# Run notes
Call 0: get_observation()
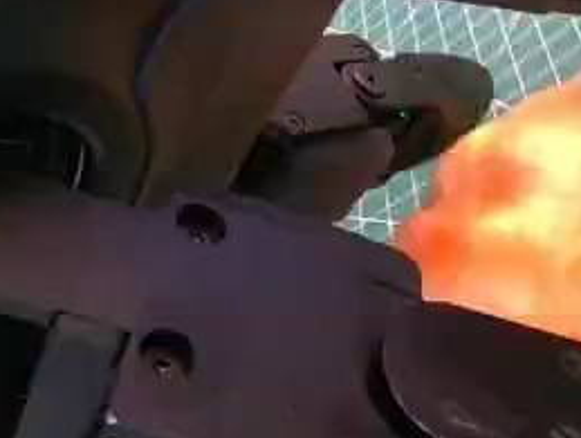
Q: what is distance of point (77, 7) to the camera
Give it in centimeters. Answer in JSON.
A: {"answer_cm": 6.4}
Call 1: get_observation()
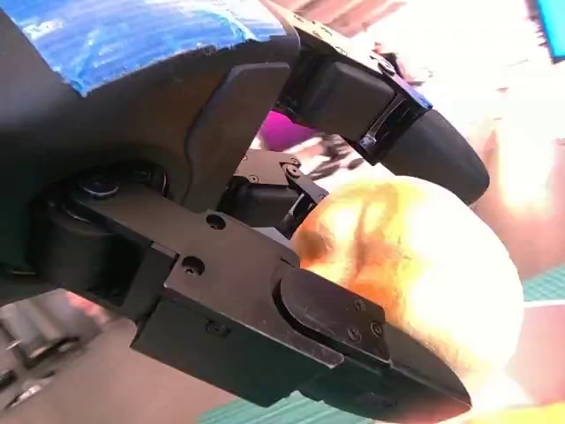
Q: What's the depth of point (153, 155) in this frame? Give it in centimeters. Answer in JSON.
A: {"answer_cm": 6.6}
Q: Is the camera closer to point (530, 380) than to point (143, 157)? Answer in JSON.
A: {"answer": false}
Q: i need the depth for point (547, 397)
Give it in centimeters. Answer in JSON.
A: {"answer_cm": 27.8}
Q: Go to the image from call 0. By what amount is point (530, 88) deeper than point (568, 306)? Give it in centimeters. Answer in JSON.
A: {"answer_cm": 10.4}
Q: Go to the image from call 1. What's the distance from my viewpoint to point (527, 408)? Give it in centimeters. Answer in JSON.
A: {"answer_cm": 27.6}
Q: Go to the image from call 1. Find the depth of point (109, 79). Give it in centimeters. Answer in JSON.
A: {"answer_cm": 5.2}
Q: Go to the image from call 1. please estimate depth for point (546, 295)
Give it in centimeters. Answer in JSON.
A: {"answer_cm": 38.2}
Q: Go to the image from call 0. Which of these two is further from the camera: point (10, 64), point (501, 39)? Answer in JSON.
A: {"answer": "point (501, 39)"}
